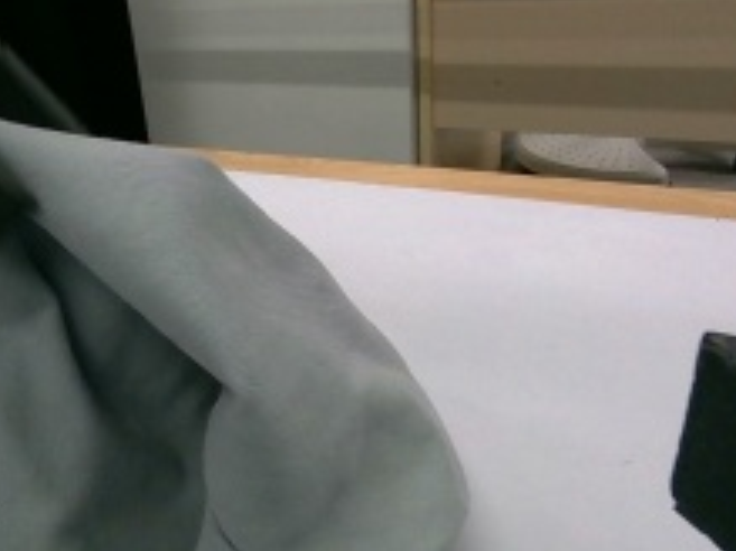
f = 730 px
Question: From this vantage point, how far off is the point at (304, 186)? [m] Just the number.
Answer: 0.52

Question: Estimate the real-world distance between the point at (502, 72) and the point at (720, 75). [m] Just the number.
Answer: 0.38

Question: Along the viewing direction, how far away is the point at (502, 72)? [m] Just the number.
Answer: 1.52

Question: Please determine whether the point at (680, 199) is closer to the camera than the point at (226, 92).
Answer: yes

